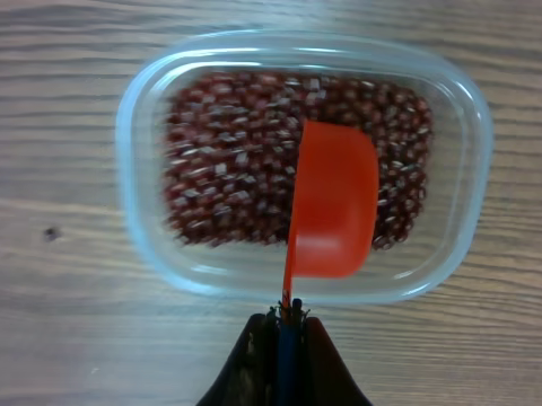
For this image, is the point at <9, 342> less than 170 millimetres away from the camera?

no

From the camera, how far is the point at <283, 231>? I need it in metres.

Estimated at 0.203 metres.

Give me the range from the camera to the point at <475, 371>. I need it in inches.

Looks like 10.9 inches.

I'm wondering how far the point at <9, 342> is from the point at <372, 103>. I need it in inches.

12.4 inches or so.

